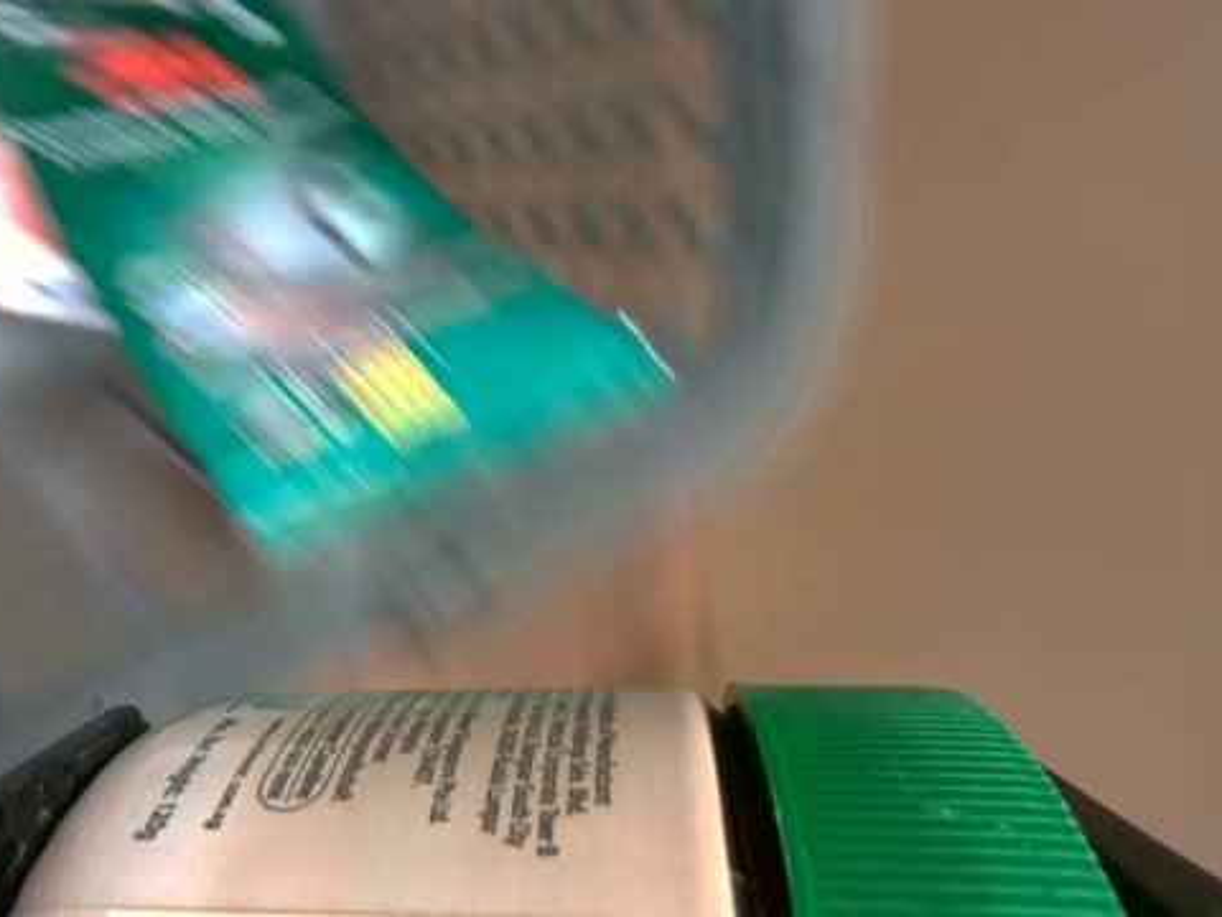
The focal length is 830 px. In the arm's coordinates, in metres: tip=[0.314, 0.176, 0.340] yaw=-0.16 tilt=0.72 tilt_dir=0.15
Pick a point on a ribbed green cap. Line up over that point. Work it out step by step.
Ribbed green cap: at (930, 811)
Going straight down, the gripper lands at: (31, 381)
Offset right in the picture ≈ 0.006 m
Offset up in the picture ≈ 0.014 m (measured parallel to the ground, though from here the point appears below the landing spot)
Picture right, in the arm's axes = (cos(yaw), sin(yaw)) = (cos(-0.16), sin(-0.16)) = (0.987, -0.159)
Picture up, in the arm's axes = (-sin(yaw), cos(yaw)) = (0.159, 0.987)
Move = offset right × picture right + offset up × picture up = 0.006 × (0.987, -0.159) + 0.014 × (0.159, 0.987) = (0.008, 0.013) m
New position = tip + move = (0.314, 0.176) + (0.008, 0.013) = (0.322, 0.189) m
Distance to move = √(0.008² + 0.013²) = 0.015 m
Lined up before moving (within 0.02 m)? 0.015 < 0.02, so yes
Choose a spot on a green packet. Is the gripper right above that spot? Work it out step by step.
Green packet: at (306, 306)
Going straight down, the gripper lands at: (31, 381)
Offset right in the picture ≈ 0.055 m
Offset up in the picture ≈ 0.037 m
Picture right, in the arm's axes = (cos(yaw), sin(yaw)) = (cos(-0.16), sin(-0.16)) = (0.987, -0.159)
Picture up, in the arm's axes = (-sin(yaw), cos(yaw)) = (0.159, 0.987)
Move = offset right × picture right + offset up × picture up = 0.055 × (0.987, -0.159) + 0.037 × (0.159, 0.987) = (0.060, 0.028) m
New position = tip + move = (0.314, 0.176) + (0.060, 0.028) = (0.374, 0.204) m
Distance to move = √(0.060² + 0.028²) = 0.066 m
Lined up (within 0.02 m)? 0.066 ≥ 0.02, so no
